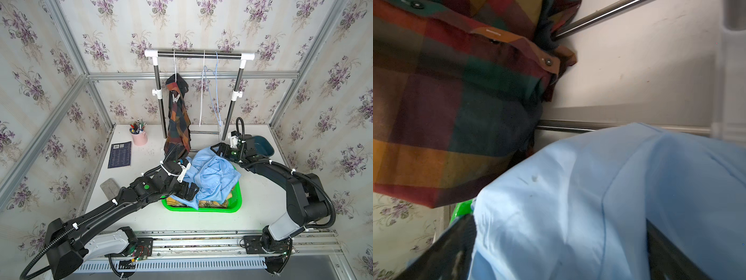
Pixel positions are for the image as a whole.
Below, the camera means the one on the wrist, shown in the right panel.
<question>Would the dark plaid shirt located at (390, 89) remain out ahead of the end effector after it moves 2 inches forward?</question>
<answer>yes</answer>
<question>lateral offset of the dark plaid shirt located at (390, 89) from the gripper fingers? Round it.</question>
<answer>left by 15 centimetres</answer>
